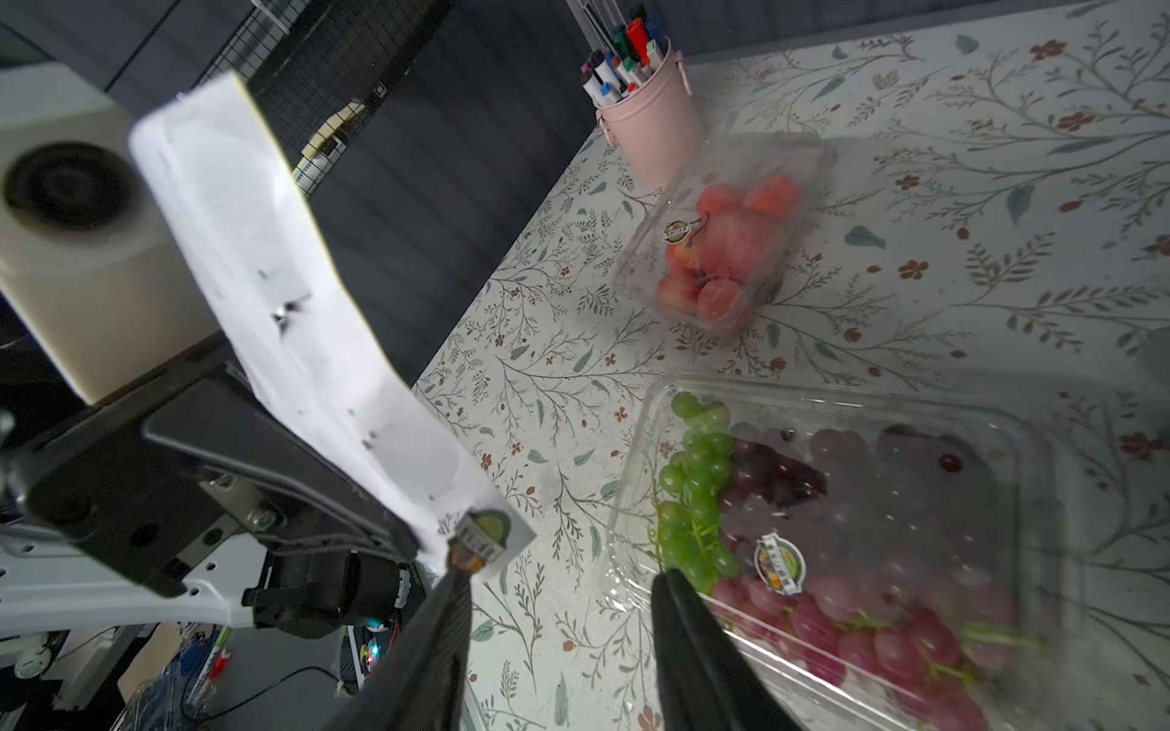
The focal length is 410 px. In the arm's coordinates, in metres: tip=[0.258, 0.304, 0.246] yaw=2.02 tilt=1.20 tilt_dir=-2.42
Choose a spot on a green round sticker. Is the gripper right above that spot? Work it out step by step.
Green round sticker: at (484, 535)
Going straight down, the gripper lands at: (772, 653)
Gap right in the image ≈ -0.022 m
Gap up in the image ≈ 0.013 m
Image right, in the arm's axes = (cos(yaw), sin(yaw)) = (cos(2.02), sin(2.02)) = (-0.434, 0.901)
Image up, in the arm's axes = (-sin(yaw), cos(yaw)) = (-0.901, -0.434)
Move = gap right × image right + gap up × image up = -0.022 × (-0.434, 0.901) + 0.013 × (-0.901, -0.434) = (-0.002, -0.025) m
Goal = tip + move = (0.258, 0.304) + (-0.002, -0.025) = (0.256, 0.279) m
Length of the move = √((-0.002)² + (-0.025)²) = 0.025 m
Lined up (within 0.02 m)? 0.025 ≥ 0.02, so no
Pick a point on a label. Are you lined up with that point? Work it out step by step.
Label: at (778, 563)
Going straight down, the gripper lands at: (772, 653)
Gap right in the image ≈ 0.024 m
Gap up in the image ≈ 0.029 m
Image right, in the arm's axes = (cos(yaw), sin(yaw)) = (cos(2.02), sin(2.02)) = (-0.434, 0.901)
Image up, in the arm's axes = (-sin(yaw), cos(yaw)) = (-0.901, -0.434)
Move = gap right × image right + gap up × image up = 0.024 × (-0.434, 0.901) + 0.029 × (-0.901, -0.434) = (-0.037, 0.009) m
Goal = tip + move = (0.258, 0.304) + (-0.037, 0.009) = (0.221, 0.313) m
Length of the move = √((-0.037)² + 0.009²) = 0.038 m
Lined up (within 0.02 m)? 0.038 ≥ 0.02, so no
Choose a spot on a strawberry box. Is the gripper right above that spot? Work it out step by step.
Strawberry box: at (727, 234)
Going straight down, the gripper lands at: (772, 653)
Gap right in the image ≈ 0.048 m, after correcting for the viewing angle (in raw pixels, the point is left of the landing spot)
Gap up in the image ≈ 0.257 m
Image right, in the arm's axes = (cos(yaw), sin(yaw)) = (cos(2.02), sin(2.02)) = (-0.434, 0.901)
Image up, in the arm's axes = (-sin(yaw), cos(yaw)) = (-0.901, -0.434)
Move = gap right × image right + gap up × image up = 0.048 × (-0.434, 0.901) + 0.257 × (-0.901, -0.434) = (-0.252, -0.068) m
Goal = tip + move = (0.258, 0.304) + (-0.252, -0.068) = (0.006, 0.236) m
Length of the move = √((-0.252)² + (-0.068)²) = 0.261 m
Lined up (within 0.02 m)? 0.261 ≥ 0.02, so no
